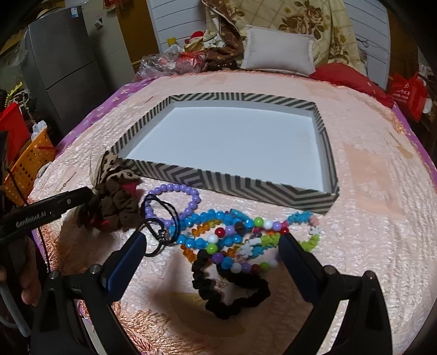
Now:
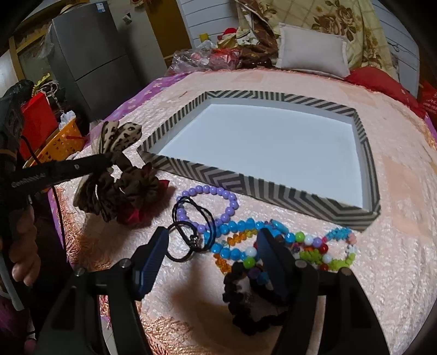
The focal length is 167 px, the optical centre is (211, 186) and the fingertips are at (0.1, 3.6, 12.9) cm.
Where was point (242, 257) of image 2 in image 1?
[206, 245]
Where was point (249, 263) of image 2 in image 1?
[211, 249]
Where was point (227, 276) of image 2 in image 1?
[194, 264]
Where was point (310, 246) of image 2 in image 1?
[271, 230]
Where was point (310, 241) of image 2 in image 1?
[269, 225]
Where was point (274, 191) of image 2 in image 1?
[231, 182]
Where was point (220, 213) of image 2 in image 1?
[184, 207]
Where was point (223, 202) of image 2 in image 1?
[186, 197]
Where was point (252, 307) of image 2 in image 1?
[222, 293]
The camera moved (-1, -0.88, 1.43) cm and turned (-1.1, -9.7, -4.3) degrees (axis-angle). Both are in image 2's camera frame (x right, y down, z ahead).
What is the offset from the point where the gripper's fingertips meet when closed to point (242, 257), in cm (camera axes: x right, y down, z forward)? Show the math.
In image 1: (206, 245)
Lens distortion: too large to triangulate
Depth ≈ 13.6 cm
Right of the camera ≈ 2.8 cm
Down from the camera ≈ 6.2 cm
From the fingertips = (right, down, depth) − fingertips = (2.8, 6.2, 13.6) − (0.1, 3.6, 12.9) = (2.7, 2.6, 0.7) cm
Between the fingers? no
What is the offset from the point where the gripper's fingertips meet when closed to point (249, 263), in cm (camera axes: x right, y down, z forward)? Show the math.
In image 1: (211, 249)
Lens distortion: too large to triangulate
Depth ≈ 11.4 cm
Right of the camera ≈ 2.9 cm
Down from the camera ≈ 5.8 cm
From the fingertips = (right, down, depth) − fingertips = (2.9, 5.8, 11.4) − (0.1, 3.6, 12.9) = (2.8, 2.2, -1.5) cm
Between the fingers? maybe
